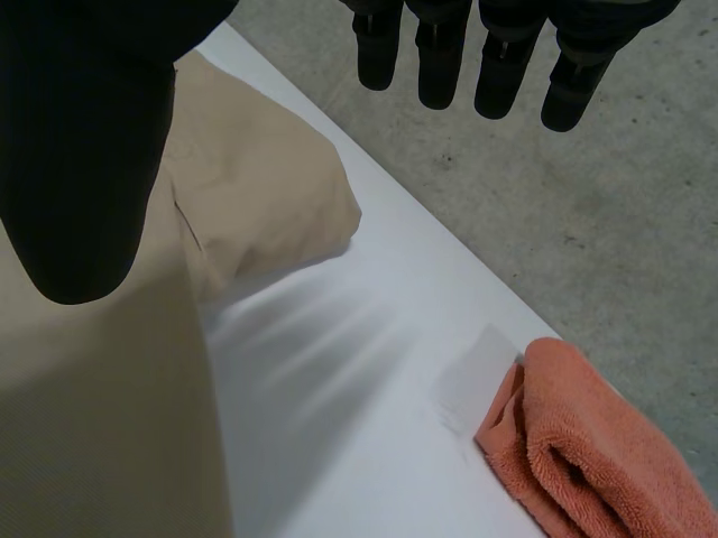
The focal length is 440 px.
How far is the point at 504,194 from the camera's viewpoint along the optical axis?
62.8cm

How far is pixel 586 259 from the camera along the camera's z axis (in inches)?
23.64

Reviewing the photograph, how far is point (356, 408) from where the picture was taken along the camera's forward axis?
26.1cm

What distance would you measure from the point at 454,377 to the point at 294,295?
0.15 m

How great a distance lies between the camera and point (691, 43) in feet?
1.66

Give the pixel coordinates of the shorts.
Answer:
(258, 191)

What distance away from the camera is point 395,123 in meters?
0.67

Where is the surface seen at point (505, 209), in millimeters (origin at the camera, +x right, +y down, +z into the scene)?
(215, -81, 632)

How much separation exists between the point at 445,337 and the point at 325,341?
0.488 feet

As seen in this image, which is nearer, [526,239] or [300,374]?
[300,374]

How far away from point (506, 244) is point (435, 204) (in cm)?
12.0

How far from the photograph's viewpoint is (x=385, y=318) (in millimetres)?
355

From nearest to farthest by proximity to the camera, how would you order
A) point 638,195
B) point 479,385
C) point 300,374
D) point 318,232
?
1. point 300,374
2. point 318,232
3. point 479,385
4. point 638,195

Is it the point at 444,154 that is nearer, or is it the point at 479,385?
the point at 479,385

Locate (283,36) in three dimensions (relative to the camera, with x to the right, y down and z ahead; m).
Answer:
(-0.118, -0.377, 0.722)

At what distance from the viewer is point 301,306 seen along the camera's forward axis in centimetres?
29.9

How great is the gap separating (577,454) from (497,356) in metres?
0.18

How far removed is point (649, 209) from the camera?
557 millimetres
